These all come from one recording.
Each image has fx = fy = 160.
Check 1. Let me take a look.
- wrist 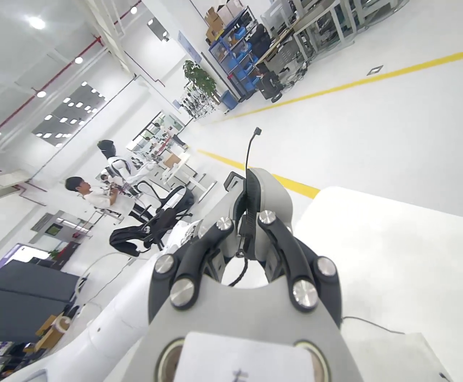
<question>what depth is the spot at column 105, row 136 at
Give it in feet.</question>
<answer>It's about 19.0 feet away.</answer>
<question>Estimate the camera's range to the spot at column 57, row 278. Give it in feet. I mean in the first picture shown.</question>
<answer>It's 10.6 feet away.</answer>
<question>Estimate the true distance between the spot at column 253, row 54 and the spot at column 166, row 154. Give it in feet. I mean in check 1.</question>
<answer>Around 11.0 feet, point to point.</answer>
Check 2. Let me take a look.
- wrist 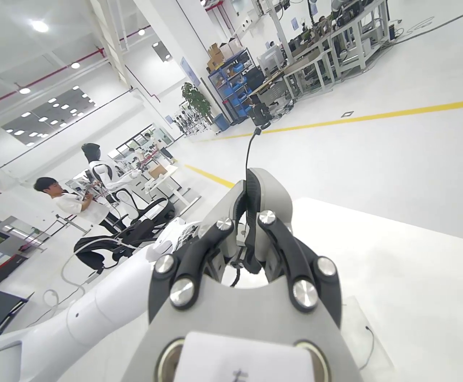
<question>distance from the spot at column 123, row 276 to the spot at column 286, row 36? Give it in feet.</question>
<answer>It's about 17.4 feet.</answer>
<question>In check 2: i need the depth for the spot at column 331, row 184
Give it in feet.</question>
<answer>The spot at column 331, row 184 sits about 5.0 feet away.</answer>
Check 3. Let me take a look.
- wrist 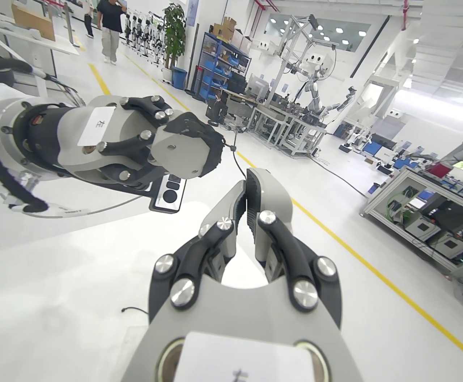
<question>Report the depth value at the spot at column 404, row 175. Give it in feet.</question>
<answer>About 7.6 feet from the camera.</answer>
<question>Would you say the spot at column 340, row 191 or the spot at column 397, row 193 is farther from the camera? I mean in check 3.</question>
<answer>Farther: the spot at column 340, row 191</answer>
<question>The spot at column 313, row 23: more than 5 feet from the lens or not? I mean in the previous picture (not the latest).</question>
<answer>yes</answer>
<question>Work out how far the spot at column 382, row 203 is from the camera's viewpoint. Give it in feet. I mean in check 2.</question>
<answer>Approximately 3.8 feet.</answer>
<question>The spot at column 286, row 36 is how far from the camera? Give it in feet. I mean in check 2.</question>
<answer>13.0 feet from the camera.</answer>
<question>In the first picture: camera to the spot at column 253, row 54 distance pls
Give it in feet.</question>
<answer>Approximately 13.2 feet.</answer>
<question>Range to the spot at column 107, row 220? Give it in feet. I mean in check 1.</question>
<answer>Looks like 15.5 feet.</answer>
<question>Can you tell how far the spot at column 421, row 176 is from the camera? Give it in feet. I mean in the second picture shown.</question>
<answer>Estimated at 3.7 feet.</answer>
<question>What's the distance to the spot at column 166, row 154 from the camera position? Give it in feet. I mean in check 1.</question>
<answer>Looks like 9.3 feet.</answer>
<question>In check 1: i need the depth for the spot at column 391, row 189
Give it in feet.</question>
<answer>3.4 feet from the camera.</answer>
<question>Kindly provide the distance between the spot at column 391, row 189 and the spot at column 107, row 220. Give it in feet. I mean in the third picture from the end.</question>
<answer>It comes to 20.7 feet.</answer>
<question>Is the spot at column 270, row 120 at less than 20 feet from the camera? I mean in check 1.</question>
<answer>yes</answer>
